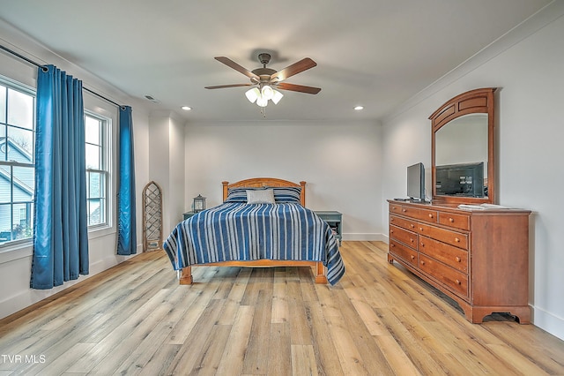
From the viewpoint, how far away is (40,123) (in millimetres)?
2672

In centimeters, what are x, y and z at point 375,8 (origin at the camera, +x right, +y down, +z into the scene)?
(72, -137, 208)

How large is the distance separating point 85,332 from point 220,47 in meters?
2.73

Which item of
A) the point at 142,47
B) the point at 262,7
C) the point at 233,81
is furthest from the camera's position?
the point at 233,81

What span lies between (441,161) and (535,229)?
144 centimetres

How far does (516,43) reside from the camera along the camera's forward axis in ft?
8.05

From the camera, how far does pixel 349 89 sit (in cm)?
387

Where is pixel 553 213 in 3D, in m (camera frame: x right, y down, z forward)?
(2.13, 0.20, 2.14)

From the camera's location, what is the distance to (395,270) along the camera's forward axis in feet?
12.2

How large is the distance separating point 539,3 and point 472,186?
5.37ft

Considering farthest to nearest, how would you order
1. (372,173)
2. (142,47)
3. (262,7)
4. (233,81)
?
(372,173) → (233,81) → (142,47) → (262,7)

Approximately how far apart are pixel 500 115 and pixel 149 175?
5.14m

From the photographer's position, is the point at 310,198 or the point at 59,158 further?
the point at 310,198

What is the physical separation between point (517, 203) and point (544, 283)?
0.68 metres

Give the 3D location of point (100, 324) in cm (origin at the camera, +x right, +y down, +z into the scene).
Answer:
(-151, 113, 227)

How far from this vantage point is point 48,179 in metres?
2.66

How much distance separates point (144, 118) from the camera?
491 centimetres

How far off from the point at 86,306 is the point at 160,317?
0.83 metres

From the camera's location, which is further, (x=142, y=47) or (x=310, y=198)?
(x=310, y=198)

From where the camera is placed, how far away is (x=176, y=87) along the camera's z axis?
3838 millimetres

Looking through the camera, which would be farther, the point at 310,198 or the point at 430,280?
the point at 310,198

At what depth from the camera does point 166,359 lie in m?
1.80

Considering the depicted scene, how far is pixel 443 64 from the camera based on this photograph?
307 centimetres
